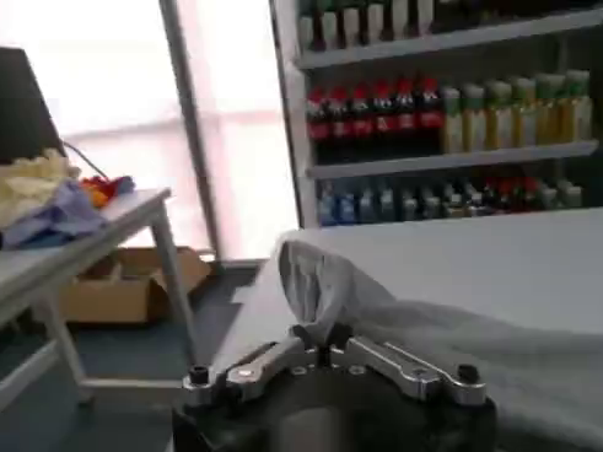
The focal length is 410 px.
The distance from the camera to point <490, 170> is 144 centimeters.
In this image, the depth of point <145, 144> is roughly 215 centimeters.
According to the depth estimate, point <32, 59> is 209 centimeters from the camera.
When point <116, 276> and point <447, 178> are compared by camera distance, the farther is point <116, 276>.
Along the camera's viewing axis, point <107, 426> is 136 centimeters out.
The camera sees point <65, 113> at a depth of 217 centimeters.
